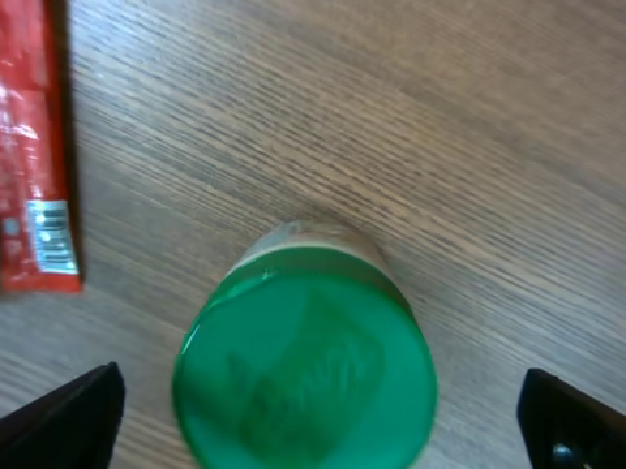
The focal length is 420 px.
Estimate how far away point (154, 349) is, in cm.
19.2
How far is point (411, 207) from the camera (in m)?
0.18
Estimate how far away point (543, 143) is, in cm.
17.3
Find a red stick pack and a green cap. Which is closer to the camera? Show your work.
Red stick pack: pixel (7, 24), depth ≈ 15.5 cm
Green cap: pixel (305, 383), depth ≈ 9.7 cm
Depths: 9.7 < 15.5
Answer: green cap
